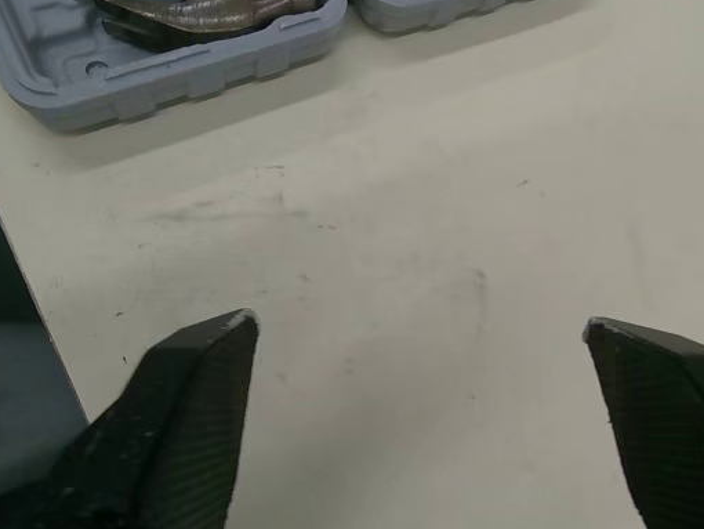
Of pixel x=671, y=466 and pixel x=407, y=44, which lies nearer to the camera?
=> pixel x=671, y=466
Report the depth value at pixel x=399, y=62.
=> about 22.1cm
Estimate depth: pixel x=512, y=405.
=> about 18.4cm
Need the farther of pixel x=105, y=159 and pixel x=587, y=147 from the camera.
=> pixel x=587, y=147
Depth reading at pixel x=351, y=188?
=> about 20.3cm
